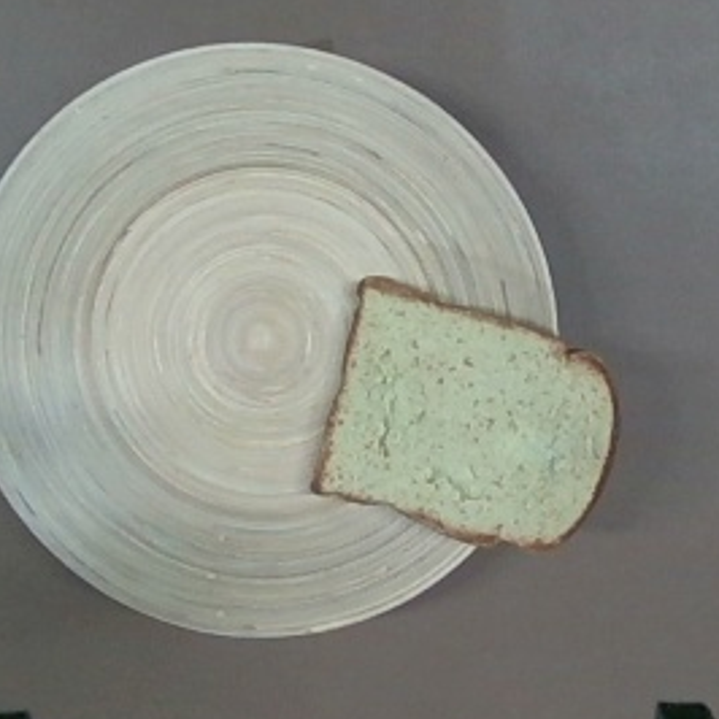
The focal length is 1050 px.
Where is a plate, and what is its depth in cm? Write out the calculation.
Location: (177, 244)
Opposite edges: (139, 608), (350, 61)
Span in pixels = √((350 − 139)² + (608 − 61)²) = 586 px
Real span ≈ 30.0 cm
Depth = focal length × real span ÷ span in pixels = 1050 × 30.0 ÷ 586 = 53.8 cm
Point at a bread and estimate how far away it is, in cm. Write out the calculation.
Location: (471, 425)
Opposite edges: (342, 382), (606, 470)
Span in pixels = √((606 − 342)² + (470 − 382)²) = 278 px
Real span ≈ 14.0 cm
Depth = focal length × real span ÷ span in pixels = 1050 × 14.0 ÷ 278 = 52.9 cm
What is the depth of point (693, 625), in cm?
58.2
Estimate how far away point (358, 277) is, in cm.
55.2
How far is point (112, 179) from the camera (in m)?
0.536
